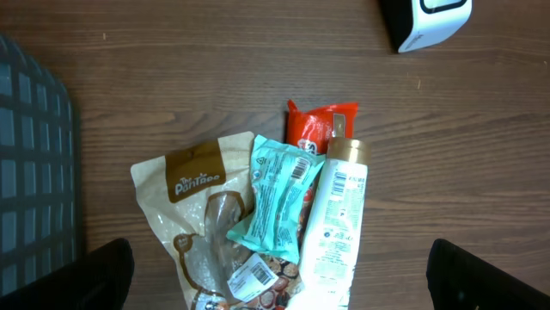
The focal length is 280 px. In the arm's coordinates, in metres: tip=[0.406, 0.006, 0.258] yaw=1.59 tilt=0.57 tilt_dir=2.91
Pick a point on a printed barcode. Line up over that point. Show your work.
Printed barcode: at (302, 164)
Where the gripper would land: (242, 204)
Error right in the picture ≈ 0.064 m
Error up in the picture ≈ 0.045 m
Picture right, in the arm's axes = (cos(yaw), sin(yaw)) = (cos(1.59), sin(1.59)) = (-0.019, 1.000)
Picture up, in the arm's axes = (-sin(yaw), cos(yaw)) = (-1.000, -0.019)
Move = error right × picture right + error up × picture up = 0.064 × (-0.019, 1.000) + 0.045 × (-1.000, -0.019) = (-0.046, 0.063) m
New position = tip + move = (0.406, 0.006) + (-0.046, 0.063) = (0.360, 0.069) m
Length of the move = √((-0.046)² + 0.063²) = 0.078 m
Already lined up (within 0.02 m)? 0.078 ≥ 0.02, so no
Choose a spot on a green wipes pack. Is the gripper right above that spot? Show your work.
Green wipes pack: at (285, 168)
Where the gripper would land: (242, 204)
Error right in the picture ≈ 0.045 m
Error up in the picture ≈ 0.041 m
Picture right, in the arm's axes = (cos(yaw), sin(yaw)) = (cos(1.59), sin(1.59)) = (-0.019, 1.000)
Picture up, in the arm's axes = (-sin(yaw), cos(yaw)) = (-1.000, -0.019)
Move = error right × picture right + error up × picture up = 0.045 × (-0.019, 1.000) + 0.041 × (-1.000, -0.019) = (-0.042, 0.044) m
New position = tip + move = (0.406, 0.006) + (-0.042, 0.044) = (0.364, 0.050) m
Length of the move = √((-0.042)² + 0.044²) = 0.061 m
Lined up (within 0.02 m)? 0.061 ≥ 0.02, so no
